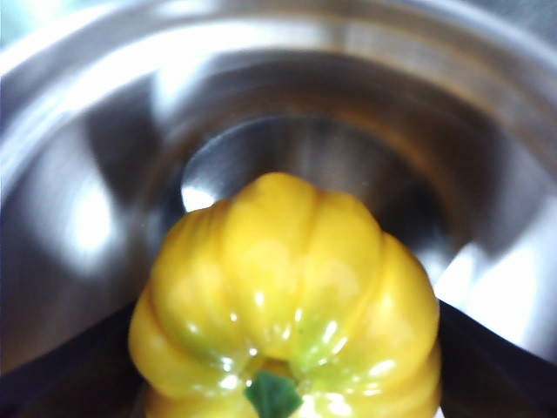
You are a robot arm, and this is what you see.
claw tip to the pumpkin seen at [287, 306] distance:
0.050 m
